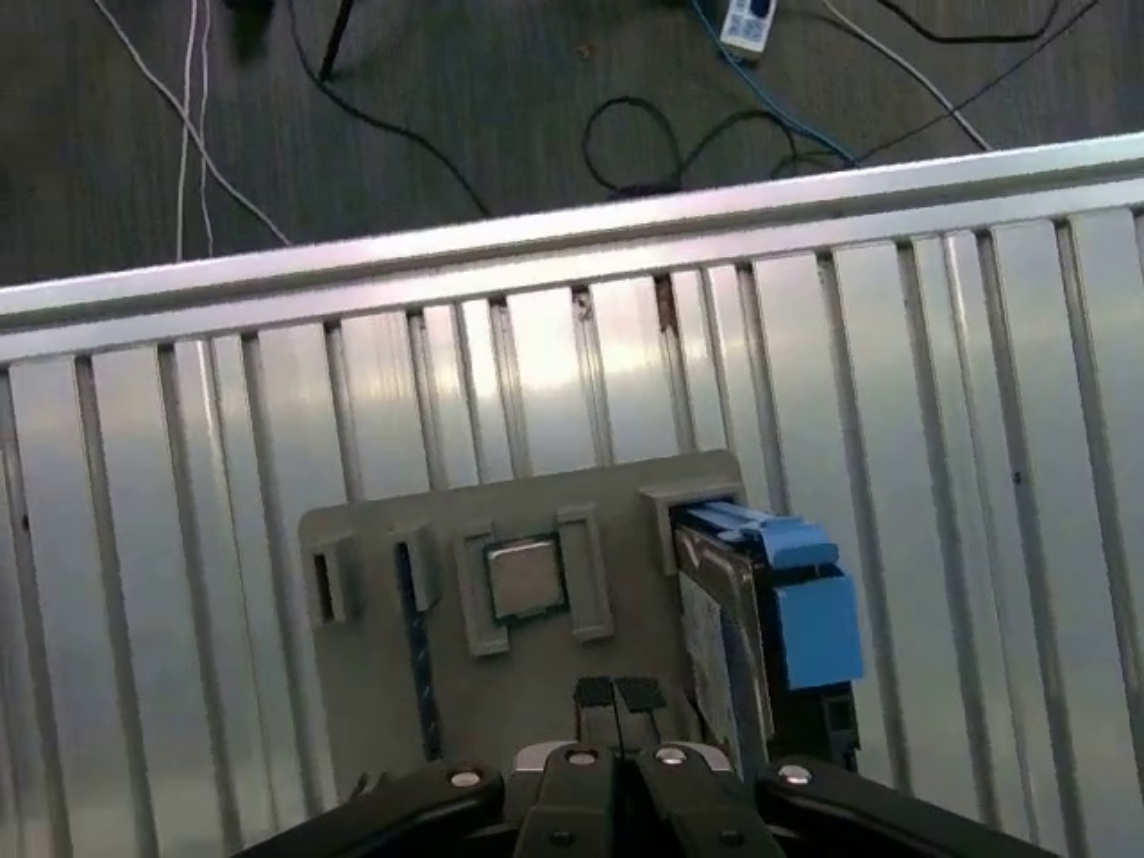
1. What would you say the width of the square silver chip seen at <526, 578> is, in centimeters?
3.1 cm
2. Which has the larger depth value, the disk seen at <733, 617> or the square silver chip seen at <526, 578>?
the square silver chip
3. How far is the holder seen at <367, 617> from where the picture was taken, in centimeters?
32.5 cm
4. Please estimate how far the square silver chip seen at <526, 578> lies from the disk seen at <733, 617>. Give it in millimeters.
132 mm
